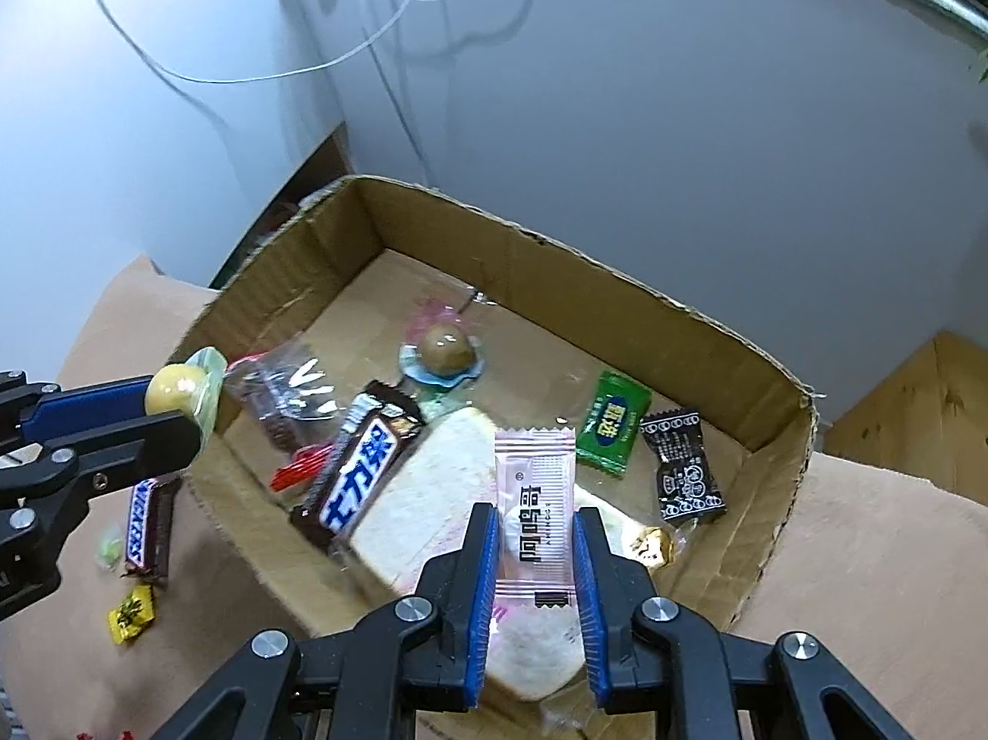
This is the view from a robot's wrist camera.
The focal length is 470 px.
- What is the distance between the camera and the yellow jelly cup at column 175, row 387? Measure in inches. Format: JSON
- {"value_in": 4}
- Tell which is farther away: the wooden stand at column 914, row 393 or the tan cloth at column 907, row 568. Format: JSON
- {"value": "wooden stand"}
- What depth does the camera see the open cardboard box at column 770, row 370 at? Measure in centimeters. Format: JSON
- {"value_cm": 16}
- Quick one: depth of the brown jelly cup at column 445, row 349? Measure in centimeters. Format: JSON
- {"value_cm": 22}
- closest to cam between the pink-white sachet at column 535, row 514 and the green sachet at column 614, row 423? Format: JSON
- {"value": "pink-white sachet"}
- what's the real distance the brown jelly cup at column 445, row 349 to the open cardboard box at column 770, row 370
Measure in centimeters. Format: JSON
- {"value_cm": 14}
